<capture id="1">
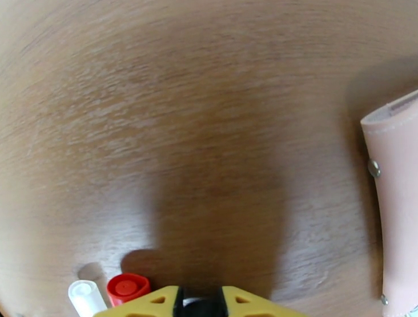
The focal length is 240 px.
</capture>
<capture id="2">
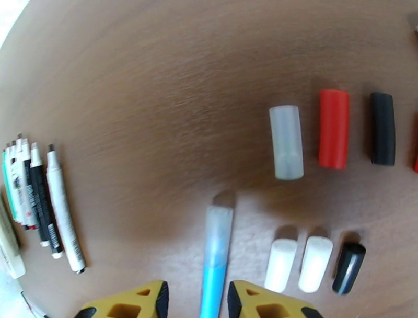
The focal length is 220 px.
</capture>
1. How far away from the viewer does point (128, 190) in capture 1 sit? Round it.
about 8 centimeters
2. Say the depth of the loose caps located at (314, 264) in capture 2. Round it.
about 11 centimeters
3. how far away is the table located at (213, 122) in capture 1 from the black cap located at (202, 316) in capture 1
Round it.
about 7 centimeters
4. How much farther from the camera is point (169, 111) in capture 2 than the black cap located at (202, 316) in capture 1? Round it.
6 centimeters
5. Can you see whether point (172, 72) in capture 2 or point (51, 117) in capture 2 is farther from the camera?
point (51, 117) in capture 2
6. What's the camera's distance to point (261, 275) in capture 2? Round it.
about 13 centimeters
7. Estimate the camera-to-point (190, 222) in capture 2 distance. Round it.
about 14 centimeters
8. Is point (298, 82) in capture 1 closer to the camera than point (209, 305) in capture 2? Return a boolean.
true
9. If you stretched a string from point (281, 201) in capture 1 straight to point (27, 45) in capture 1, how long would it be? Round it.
about 13 centimeters
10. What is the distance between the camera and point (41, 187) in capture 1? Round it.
about 9 centimeters
